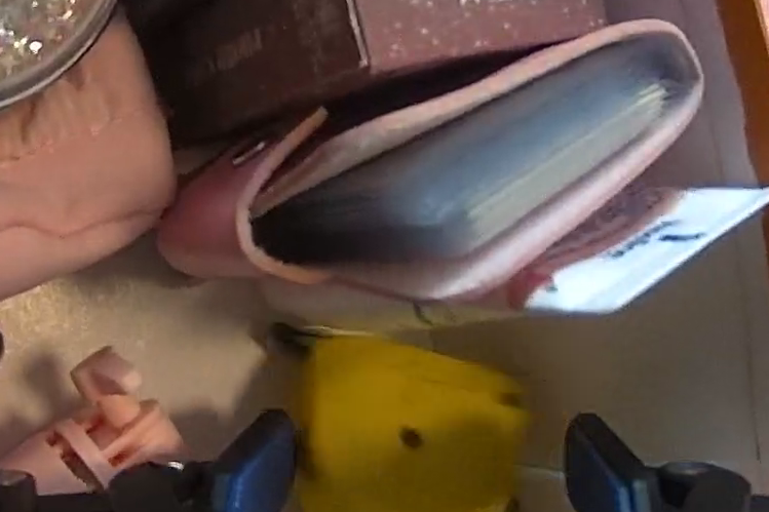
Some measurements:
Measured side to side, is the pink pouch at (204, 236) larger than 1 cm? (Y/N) Y.
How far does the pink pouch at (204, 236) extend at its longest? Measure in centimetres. 9.3 cm.
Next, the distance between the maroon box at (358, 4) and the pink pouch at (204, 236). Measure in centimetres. 4.6 cm.
